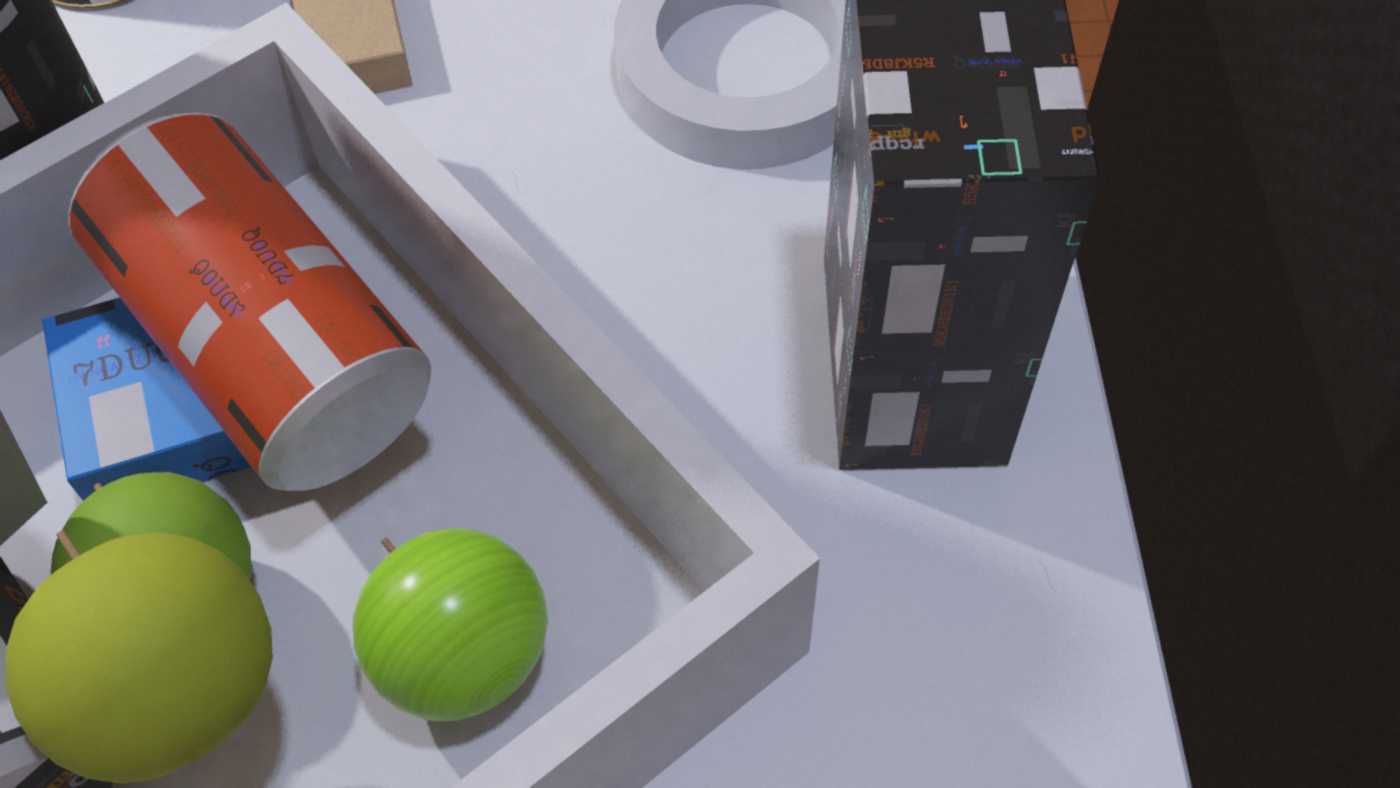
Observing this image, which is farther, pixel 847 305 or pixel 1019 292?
pixel 847 305

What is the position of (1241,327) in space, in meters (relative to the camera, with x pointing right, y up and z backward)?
(0.277, 0.034, -0.782)

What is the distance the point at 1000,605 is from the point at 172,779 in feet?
0.921

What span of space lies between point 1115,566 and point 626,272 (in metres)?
0.215

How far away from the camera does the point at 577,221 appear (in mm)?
613

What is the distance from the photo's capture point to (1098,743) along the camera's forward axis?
0.499 metres

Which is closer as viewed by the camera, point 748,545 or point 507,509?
point 748,545

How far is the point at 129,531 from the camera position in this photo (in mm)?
473

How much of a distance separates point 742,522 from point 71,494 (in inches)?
10.07

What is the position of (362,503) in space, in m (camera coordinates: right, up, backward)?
(-0.121, -0.039, -0.546)

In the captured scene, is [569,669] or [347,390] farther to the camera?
[569,669]

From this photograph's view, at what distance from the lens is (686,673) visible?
1.454 feet

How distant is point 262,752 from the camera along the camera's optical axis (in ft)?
1.639

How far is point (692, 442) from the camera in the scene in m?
0.474

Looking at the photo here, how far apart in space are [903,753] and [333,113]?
0.302 meters

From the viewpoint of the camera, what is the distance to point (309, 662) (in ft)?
1.691

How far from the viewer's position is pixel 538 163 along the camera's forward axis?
629mm
